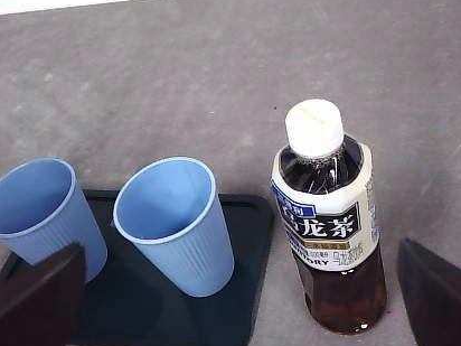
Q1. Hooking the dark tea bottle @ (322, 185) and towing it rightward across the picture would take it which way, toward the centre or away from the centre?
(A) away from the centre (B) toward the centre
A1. (A)

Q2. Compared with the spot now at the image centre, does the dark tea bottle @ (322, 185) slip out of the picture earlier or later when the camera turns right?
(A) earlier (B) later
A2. (B)

